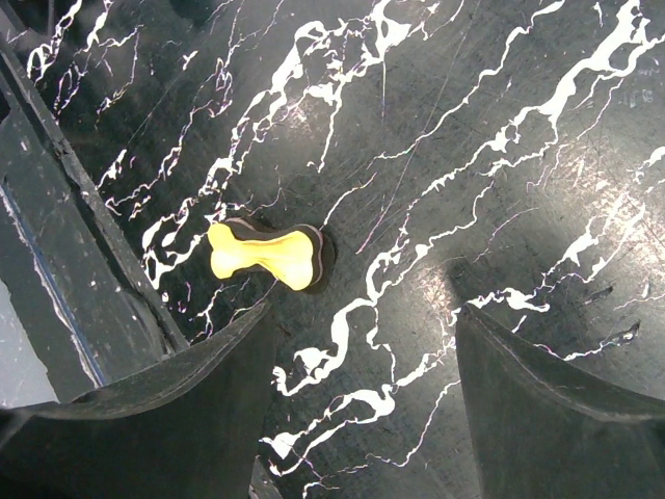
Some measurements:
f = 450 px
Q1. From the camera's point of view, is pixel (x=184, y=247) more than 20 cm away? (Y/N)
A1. Y

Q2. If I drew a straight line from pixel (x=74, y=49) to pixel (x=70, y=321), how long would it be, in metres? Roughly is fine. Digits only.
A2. 0.22

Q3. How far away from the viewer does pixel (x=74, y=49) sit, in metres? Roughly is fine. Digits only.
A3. 0.38

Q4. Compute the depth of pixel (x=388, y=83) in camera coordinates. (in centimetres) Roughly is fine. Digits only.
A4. 25

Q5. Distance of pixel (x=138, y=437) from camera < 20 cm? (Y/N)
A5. Y

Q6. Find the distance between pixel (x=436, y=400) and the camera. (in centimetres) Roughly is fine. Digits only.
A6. 24

